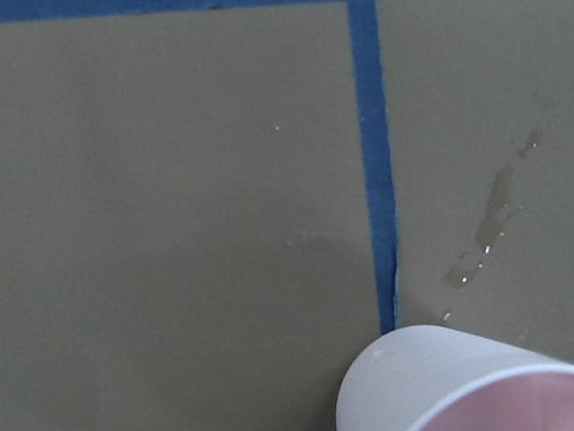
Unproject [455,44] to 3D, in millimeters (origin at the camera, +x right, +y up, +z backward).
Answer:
(58, 59, -208)

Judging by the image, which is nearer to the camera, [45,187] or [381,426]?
[381,426]

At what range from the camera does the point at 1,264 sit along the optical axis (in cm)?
19.7

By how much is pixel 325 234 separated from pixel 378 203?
0.021 m

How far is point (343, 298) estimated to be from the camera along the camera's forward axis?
8.16 inches

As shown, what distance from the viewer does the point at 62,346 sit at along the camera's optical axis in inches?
7.87

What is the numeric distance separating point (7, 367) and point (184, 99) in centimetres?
10.2

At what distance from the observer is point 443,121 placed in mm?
208

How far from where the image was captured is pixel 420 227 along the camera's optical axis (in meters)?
0.209

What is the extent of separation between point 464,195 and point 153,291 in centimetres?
11.0

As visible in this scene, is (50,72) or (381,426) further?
(50,72)

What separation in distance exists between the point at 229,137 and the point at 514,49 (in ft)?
0.340

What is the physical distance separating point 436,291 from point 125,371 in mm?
108

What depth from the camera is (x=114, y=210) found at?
0.655ft

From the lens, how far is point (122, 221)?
0.200 meters

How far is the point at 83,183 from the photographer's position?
19.8cm

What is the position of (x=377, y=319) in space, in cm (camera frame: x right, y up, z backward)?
(3.1, -3.6, -20.9)

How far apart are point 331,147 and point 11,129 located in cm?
10.2

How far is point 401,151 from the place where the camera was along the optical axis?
20.7 centimetres

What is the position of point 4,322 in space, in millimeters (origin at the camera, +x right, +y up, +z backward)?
(-89, -34, -198)
